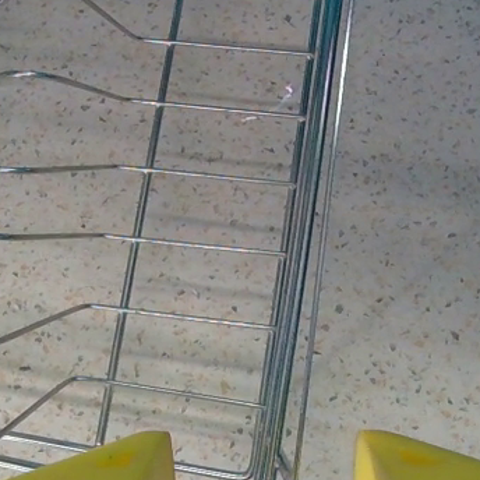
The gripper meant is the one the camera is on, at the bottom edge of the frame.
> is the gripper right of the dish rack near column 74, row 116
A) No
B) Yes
B
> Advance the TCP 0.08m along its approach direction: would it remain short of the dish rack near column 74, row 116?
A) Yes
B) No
A
